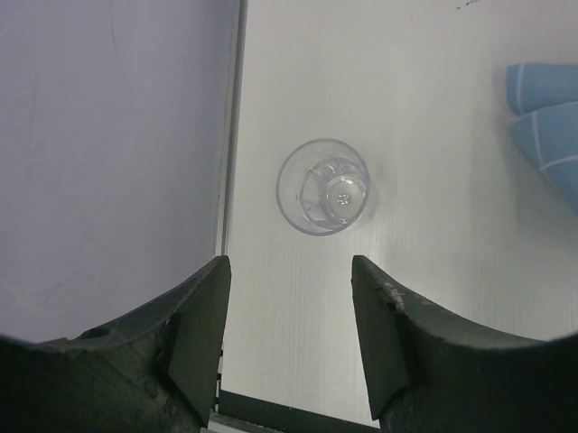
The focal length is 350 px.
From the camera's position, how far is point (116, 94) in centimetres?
34.7

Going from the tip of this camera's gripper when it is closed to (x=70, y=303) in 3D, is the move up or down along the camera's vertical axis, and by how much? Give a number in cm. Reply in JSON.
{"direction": "down", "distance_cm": 5.9}

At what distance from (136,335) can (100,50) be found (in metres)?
0.350

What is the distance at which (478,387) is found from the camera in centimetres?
5.2

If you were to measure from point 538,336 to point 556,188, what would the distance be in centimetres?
13.1

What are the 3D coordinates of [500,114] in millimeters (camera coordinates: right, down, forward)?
(195, -96, 329)

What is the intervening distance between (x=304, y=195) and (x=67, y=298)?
236 mm

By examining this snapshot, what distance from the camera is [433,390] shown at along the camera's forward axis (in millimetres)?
62

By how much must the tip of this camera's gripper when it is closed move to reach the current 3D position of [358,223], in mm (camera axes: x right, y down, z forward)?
(70, -11, 226)

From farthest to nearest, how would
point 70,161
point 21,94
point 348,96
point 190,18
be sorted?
point 190,18 > point 348,96 > point 70,161 > point 21,94

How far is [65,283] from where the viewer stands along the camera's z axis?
0.305 m

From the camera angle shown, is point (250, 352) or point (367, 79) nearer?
point (367, 79)

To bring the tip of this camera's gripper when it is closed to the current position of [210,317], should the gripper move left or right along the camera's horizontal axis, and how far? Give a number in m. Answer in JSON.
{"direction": "left", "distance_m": 0.024}

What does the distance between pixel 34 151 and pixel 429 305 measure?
31.5 centimetres

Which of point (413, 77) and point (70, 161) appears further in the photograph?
point (413, 77)

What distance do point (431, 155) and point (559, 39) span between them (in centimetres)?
14.8

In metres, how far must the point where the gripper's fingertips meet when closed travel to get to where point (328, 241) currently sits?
0.241

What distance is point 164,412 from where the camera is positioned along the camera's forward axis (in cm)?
7.3

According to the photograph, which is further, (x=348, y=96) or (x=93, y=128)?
(x=348, y=96)

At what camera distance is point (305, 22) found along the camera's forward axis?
0.422 metres

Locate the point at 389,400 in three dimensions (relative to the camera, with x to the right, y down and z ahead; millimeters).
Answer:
(24, 47, 90)

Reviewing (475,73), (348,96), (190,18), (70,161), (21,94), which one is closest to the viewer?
(21,94)

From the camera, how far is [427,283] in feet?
1.121

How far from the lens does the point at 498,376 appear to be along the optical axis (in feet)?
0.157

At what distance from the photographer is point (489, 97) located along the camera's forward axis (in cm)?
33.4

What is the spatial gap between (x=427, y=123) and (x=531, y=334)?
21.6cm

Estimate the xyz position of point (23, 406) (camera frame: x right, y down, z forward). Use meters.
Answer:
(-0.031, 0.022, 0.040)
